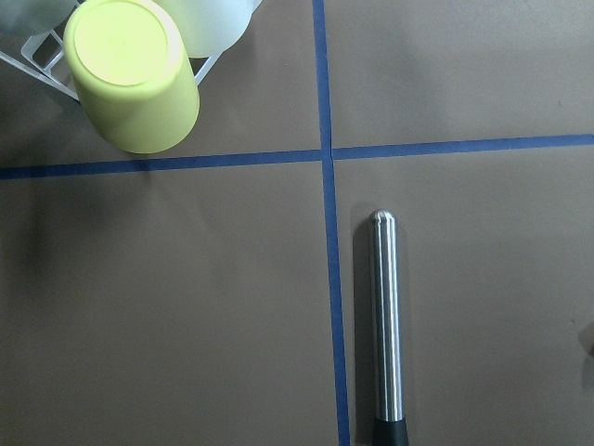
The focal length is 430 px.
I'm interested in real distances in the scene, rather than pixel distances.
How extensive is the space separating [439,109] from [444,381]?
23.5 cm

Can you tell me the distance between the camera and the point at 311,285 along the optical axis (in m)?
0.371

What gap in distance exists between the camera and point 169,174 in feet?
1.207

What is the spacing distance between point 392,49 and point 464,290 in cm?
21.6

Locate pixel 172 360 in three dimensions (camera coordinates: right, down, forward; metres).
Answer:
(-0.107, 0.115, 0.370)

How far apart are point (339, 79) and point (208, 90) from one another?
11.2 cm

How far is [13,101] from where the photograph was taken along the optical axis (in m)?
0.365

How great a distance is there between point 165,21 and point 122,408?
0.312m

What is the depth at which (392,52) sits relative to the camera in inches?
14.55

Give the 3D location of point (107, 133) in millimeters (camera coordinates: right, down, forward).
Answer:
(-115, -56, 260)

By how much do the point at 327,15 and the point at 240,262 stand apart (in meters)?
0.224

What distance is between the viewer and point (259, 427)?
37.1 centimetres

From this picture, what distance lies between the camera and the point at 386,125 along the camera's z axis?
1.215 feet

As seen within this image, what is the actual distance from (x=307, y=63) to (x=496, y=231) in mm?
217

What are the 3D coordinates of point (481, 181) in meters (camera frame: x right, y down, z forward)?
(0.158, -0.038, 0.372)

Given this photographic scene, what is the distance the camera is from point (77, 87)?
0.731 feet

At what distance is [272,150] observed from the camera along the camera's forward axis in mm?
370

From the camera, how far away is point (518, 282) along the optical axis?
1.225 feet
